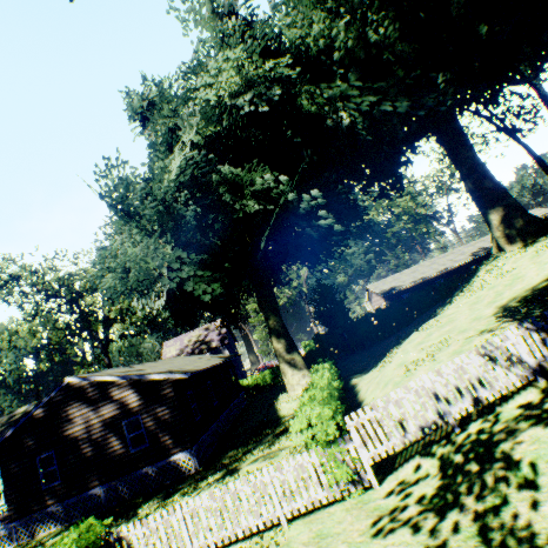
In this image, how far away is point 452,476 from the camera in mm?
9318

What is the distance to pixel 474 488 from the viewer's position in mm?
8612

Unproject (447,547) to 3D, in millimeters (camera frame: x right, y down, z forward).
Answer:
(2921, 4642, 7291)

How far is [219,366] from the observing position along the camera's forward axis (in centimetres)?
3314

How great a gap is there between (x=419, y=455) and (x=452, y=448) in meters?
0.90

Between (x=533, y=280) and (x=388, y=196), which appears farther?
(x=388, y=196)

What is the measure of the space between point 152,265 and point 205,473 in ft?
43.3

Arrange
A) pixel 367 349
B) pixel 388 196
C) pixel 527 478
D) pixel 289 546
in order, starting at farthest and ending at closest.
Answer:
1. pixel 367 349
2. pixel 388 196
3. pixel 289 546
4. pixel 527 478

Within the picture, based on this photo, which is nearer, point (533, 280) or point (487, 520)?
point (487, 520)

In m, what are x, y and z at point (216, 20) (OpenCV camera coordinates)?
(-3.41, -15.03, 20.66)

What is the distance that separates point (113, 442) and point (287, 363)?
12950 millimetres

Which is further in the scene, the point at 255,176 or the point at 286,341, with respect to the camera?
the point at 286,341

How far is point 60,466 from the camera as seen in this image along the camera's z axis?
19.8m

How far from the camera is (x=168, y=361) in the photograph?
1226 inches

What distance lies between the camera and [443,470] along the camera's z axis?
9.71 metres

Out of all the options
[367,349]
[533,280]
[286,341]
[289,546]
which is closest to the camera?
[289,546]

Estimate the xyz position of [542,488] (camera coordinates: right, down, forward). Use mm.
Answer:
(4822, 3833, 7767)

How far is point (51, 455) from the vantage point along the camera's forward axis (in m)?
23.6

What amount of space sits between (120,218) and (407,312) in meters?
35.1

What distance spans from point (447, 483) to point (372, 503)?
1.79 metres

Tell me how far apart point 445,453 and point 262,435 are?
13.0 metres

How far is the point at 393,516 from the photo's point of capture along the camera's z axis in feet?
29.0

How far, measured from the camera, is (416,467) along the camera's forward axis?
1042 centimetres
